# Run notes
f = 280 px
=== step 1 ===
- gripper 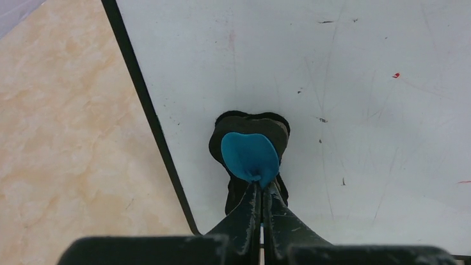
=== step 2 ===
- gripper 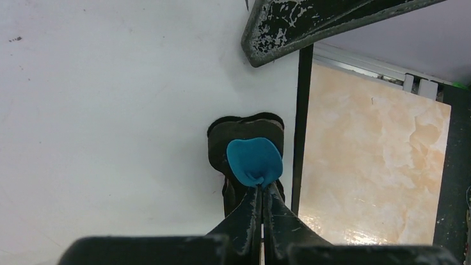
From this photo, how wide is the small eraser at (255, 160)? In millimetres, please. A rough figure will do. 23
